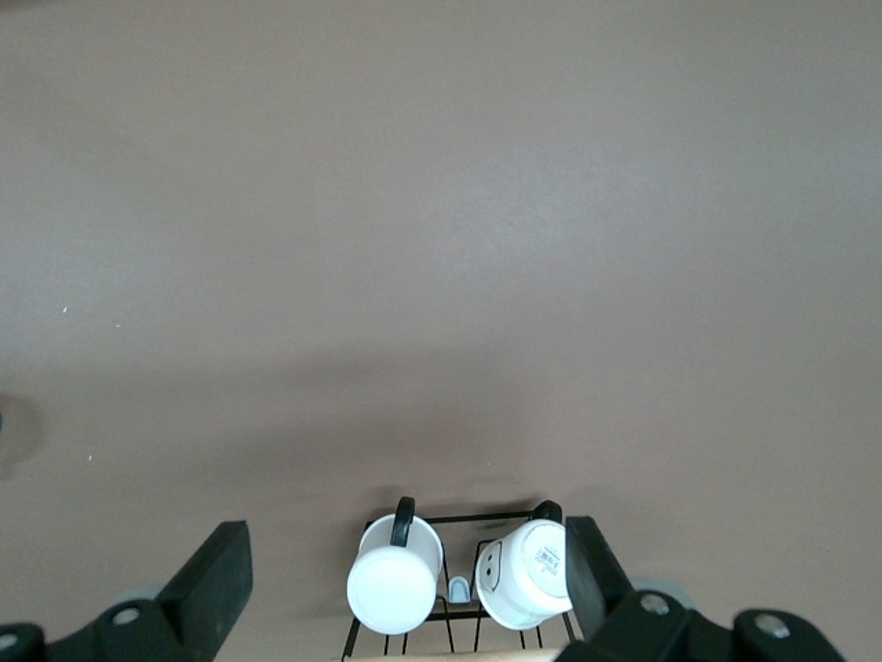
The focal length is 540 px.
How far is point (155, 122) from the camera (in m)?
0.619
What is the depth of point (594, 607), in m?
0.119
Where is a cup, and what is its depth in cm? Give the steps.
Pixel: (396, 568)
Edges: (377, 630), (416, 517)
Size in the image = sqrt((416 - 377)^2 + (630 - 517)^2) = 120 px
Physical size: about 11.5 cm
Depth = focal length * physical size / size in the image = 540 * 11.5 / 120 = 51.8 cm
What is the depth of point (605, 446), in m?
0.648
